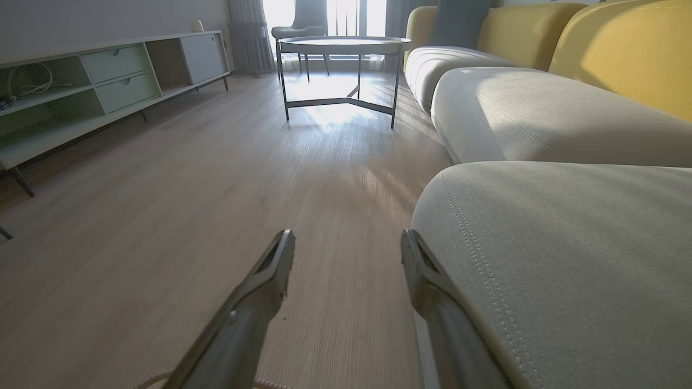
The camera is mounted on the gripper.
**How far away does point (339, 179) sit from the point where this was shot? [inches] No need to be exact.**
44

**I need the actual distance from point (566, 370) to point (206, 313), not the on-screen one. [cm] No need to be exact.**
66

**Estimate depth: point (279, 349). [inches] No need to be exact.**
21

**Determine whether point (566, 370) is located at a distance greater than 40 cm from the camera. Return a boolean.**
False

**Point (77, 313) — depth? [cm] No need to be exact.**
62

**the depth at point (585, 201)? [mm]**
339

